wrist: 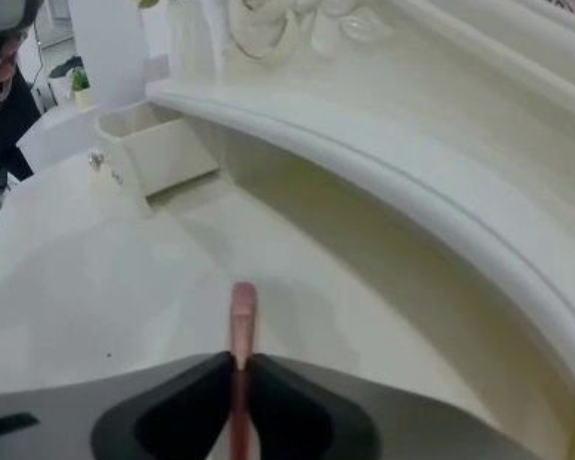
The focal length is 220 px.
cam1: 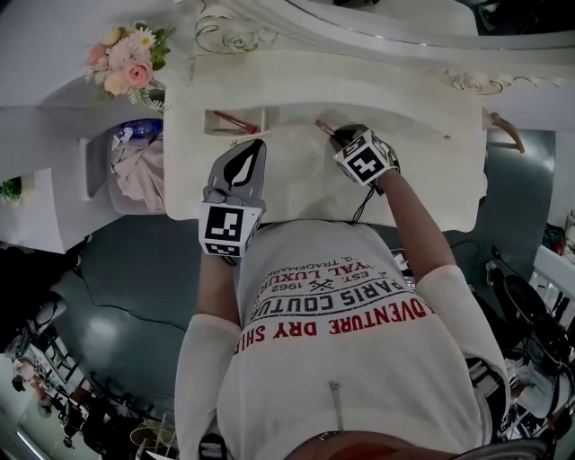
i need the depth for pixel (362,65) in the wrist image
16cm
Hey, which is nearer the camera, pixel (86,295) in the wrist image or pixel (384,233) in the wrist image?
pixel (86,295) in the wrist image
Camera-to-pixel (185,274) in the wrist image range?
14cm
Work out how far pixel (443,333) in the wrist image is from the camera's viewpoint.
13cm
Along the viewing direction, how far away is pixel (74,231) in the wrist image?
16cm
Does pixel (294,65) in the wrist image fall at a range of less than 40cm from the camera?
yes
